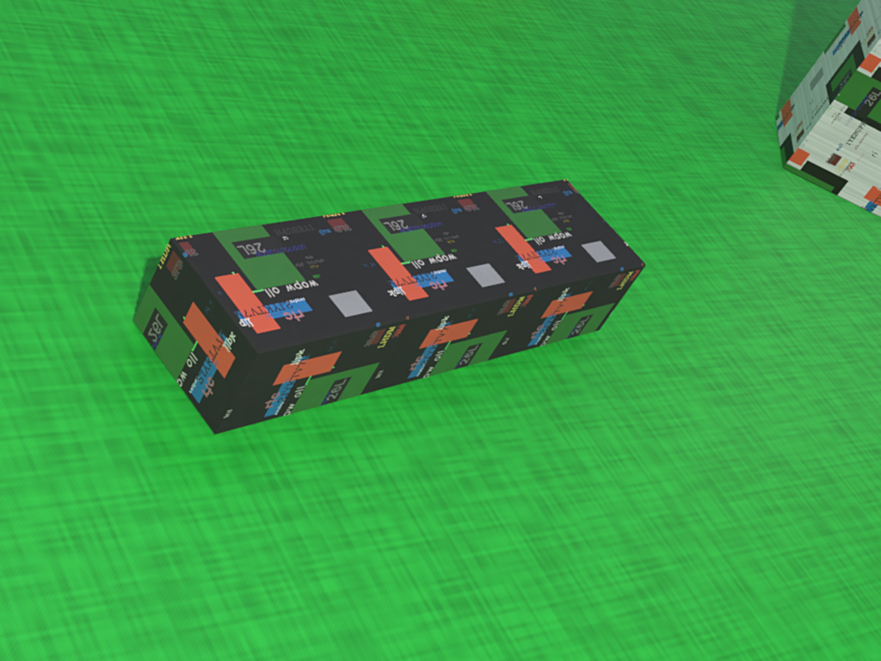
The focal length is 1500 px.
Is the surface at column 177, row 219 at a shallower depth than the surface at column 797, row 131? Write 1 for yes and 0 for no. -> 1
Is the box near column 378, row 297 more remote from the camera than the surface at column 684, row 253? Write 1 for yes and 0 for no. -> 0
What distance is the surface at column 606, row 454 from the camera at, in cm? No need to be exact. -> The z-distance from the camera to the surface at column 606, row 454 is 53 cm.
